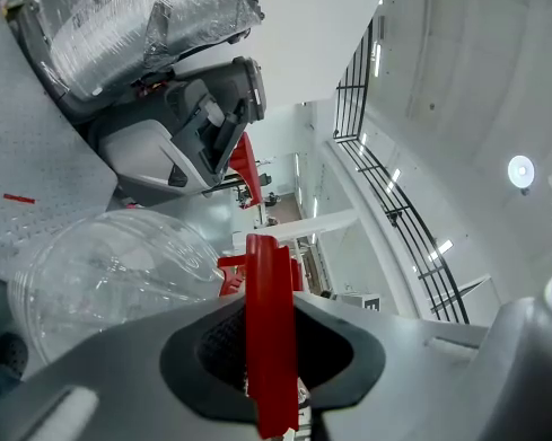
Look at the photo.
Is the spot at pixel x=211, y=58 more than 250 centimetres from where the picture was taken?
Nope
How far is the grey machine seen at x=181, y=139 from where the picture was taken (cm)? A rough figure will do. Don't use digits.
Sixty-two centimetres
Estimate depth: the spot at pixel x=356, y=75. Answer in cm. A rough figure will do. Don't use digits.
Two hundred ninety-six centimetres
I need to know which is nearer the camera, the spot at pixel x=358, y=203 or the spot at pixel x=335, y=152.
The spot at pixel x=358, y=203
Is distance camera to the spot at pixel x=392, y=137 smaller than 1000 centimetres?
Yep
Camera-to-spot at pixel x=269, y=141 range (cm)? A rough figure will do. Don't use digits.
Five hundred twenty-eight centimetres
Could you tell me how far apart the grey machine seen at x=181, y=139 and the spot at pixel x=356, y=75 really are (cm)? A rough figure will do. Don't use digits.
Four hundred forty-two centimetres
Compute the depth of the spot at pixel x=305, y=122 in camera coordinates. Answer in cm. A rough figure will do. Don't use digits.
Four hundred eighty-seven centimetres
